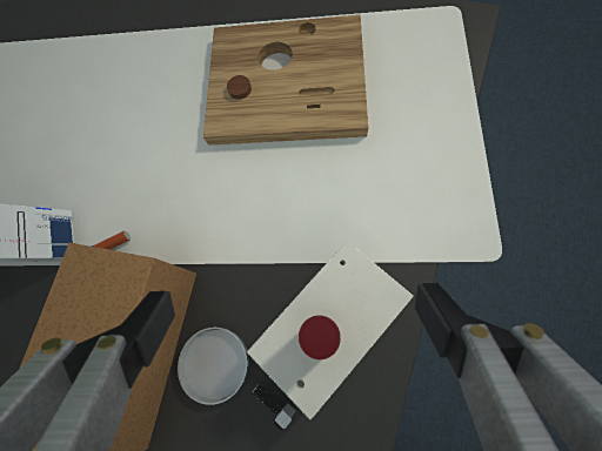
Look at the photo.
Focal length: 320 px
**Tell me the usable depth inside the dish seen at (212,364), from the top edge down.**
9 millimetres

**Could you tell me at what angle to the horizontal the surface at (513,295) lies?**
0°

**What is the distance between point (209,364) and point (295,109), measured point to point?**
247 millimetres

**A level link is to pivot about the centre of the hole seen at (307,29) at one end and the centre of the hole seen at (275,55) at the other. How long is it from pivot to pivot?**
47 millimetres

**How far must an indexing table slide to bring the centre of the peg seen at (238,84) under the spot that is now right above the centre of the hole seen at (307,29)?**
100 millimetres

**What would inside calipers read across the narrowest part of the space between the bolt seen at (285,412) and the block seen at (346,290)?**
12 millimetres

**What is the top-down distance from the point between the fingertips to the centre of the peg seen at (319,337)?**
17 millimetres

